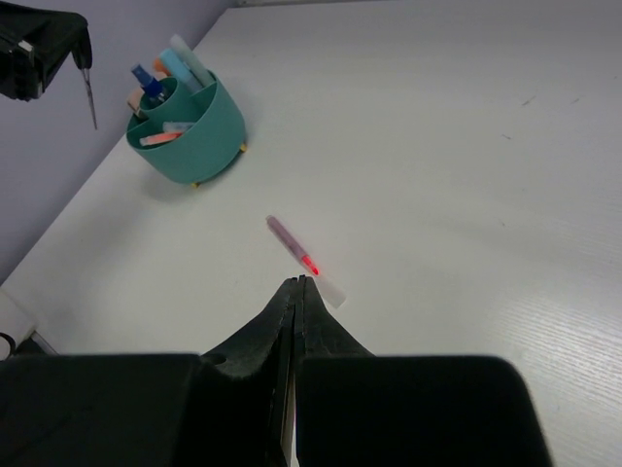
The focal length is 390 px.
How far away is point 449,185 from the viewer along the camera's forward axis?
40.1cm

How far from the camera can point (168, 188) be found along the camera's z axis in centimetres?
58.0

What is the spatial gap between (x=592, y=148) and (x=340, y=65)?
35.1cm

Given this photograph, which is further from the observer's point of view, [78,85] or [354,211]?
[78,85]

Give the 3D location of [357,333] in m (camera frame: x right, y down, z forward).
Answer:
(0.041, 0.090, 0.360)

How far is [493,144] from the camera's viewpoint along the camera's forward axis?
0.405 m

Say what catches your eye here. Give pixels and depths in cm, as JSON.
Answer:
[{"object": "orange pen", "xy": [160, 139], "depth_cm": 46.0}, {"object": "blue-capped tube", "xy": [147, 82], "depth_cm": 48.4}, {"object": "teal pot", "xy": [199, 146], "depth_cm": 48.5}, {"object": "white table", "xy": [437, 146], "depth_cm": 43.1}]

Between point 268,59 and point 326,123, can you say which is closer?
point 326,123

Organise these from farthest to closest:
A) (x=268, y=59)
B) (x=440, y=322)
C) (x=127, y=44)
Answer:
1. (x=127, y=44)
2. (x=268, y=59)
3. (x=440, y=322)

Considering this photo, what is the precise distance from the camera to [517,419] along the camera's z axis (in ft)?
0.100

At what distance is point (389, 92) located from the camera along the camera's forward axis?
50.3 cm

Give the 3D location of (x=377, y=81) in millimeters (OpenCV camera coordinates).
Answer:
(88, -212, 522)

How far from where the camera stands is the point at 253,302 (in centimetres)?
42.1

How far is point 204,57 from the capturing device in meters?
0.747

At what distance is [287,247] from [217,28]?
0.590 metres

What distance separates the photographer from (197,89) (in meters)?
0.513

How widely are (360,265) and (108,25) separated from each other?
2.072ft

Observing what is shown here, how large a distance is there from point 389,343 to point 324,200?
0.185 meters
